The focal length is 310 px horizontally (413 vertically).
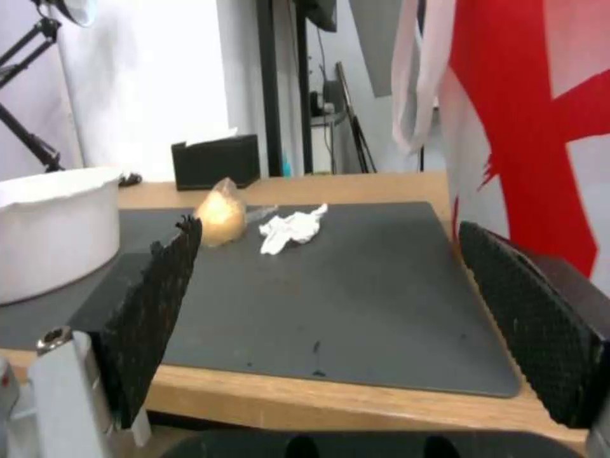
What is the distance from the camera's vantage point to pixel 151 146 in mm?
1026

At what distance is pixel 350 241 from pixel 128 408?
393 mm

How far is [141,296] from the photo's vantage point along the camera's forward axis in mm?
83

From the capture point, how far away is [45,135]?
1.035 metres

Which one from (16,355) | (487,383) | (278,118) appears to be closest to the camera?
(487,383)

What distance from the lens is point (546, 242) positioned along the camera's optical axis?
19.7cm

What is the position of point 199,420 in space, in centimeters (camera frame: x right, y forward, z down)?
(-9.1, 25.9, 12.4)

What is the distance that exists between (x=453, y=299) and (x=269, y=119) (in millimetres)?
853

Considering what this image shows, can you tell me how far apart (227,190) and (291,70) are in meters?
1.036

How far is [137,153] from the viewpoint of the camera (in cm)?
104.3

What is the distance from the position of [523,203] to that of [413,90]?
10.7cm

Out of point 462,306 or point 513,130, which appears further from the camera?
point 462,306

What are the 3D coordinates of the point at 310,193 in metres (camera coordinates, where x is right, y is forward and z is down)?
(0.009, 0.700, -0.055)

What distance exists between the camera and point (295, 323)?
300 mm

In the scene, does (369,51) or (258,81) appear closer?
(258,81)

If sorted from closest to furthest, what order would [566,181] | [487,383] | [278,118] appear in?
[566,181] → [487,383] → [278,118]

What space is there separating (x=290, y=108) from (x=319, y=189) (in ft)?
2.545

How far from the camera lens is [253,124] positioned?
1155 millimetres

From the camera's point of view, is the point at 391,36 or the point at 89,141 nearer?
the point at 89,141

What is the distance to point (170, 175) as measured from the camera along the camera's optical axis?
1038 millimetres

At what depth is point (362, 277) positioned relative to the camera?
362 millimetres

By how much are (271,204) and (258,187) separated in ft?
0.543

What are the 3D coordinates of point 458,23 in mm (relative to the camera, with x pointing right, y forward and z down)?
(111, 225, -111)
